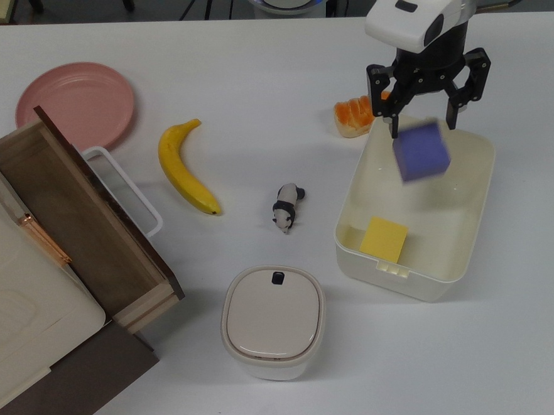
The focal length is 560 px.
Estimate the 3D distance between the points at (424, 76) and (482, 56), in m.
0.07
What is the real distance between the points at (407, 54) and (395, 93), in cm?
7.2
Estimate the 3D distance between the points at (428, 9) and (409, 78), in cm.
12.4
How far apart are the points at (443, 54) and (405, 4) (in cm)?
8.3
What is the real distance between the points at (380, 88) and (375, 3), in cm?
12.1
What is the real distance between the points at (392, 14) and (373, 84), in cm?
11.7
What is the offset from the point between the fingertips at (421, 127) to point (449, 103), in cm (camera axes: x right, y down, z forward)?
3.1, -2.6, -2.1
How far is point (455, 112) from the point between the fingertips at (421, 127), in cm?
4.9
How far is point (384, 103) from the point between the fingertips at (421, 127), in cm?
7.3
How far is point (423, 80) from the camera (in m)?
0.64
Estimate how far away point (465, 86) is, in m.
0.69
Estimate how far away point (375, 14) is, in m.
0.54
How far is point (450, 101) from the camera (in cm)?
70.3
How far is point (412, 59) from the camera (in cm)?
60.7
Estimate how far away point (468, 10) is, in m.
0.56
